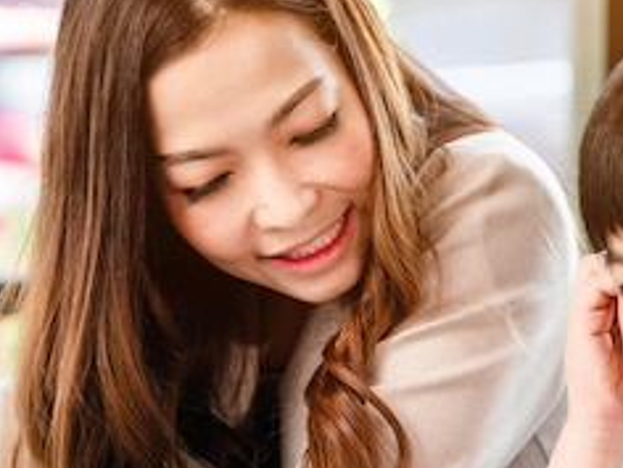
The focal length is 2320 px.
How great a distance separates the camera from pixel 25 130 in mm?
3494

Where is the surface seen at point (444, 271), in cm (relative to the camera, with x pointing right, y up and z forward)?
(10, -3, 178)

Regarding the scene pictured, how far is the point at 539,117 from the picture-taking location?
353 centimetres

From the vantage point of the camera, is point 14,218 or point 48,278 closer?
point 48,278

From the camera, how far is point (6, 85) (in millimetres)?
3474

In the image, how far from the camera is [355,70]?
5.92 ft

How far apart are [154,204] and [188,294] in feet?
0.41

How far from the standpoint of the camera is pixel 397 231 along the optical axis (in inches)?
69.4

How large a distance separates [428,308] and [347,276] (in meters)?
0.07

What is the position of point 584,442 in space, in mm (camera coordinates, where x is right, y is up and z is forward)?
(194, -148, 1637)

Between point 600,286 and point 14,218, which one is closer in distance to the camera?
point 600,286

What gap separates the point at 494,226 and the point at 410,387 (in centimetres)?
16

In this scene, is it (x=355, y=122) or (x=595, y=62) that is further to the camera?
(x=595, y=62)

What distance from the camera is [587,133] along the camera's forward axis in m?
1.57

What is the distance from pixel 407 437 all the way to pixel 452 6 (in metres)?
1.90

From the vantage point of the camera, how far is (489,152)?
6.06 ft

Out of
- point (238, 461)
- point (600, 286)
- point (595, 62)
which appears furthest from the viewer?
point (595, 62)

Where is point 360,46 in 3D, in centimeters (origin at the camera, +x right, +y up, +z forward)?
(4, 15, 181)

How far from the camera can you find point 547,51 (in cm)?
354

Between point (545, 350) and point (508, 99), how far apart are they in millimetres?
1773

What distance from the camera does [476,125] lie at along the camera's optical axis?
194cm

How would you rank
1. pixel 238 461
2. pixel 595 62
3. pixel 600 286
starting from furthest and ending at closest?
1. pixel 595 62
2. pixel 238 461
3. pixel 600 286

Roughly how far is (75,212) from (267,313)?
0.77 ft
